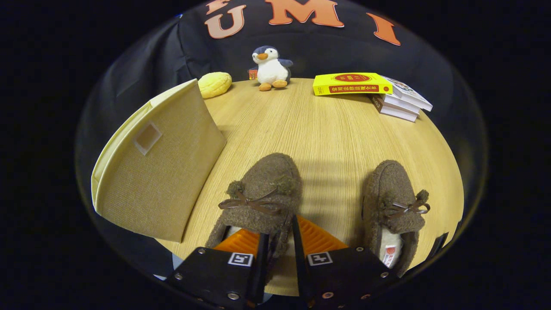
**is the yellow soft toy at <214, 84> nearer to camera compared to the spot at pixel <332, 172>**
No.

**Depth to the yellow book at <350, 84>, please.**
32.4 centimeters.

**Does the camera see the spot at pixel <261, 243> from a shorter distance than the wooden table at <327, 133>?**
Yes.

**Along the viewing direction, how far away is the plush penguin at <270, 68>?**
40.6 centimeters.

**The beige fabric storage box at <168, 172> — depth?**
14.2 centimeters.

**Camera distance of the spot at pixel <284, 148>?**
27.3 centimeters.

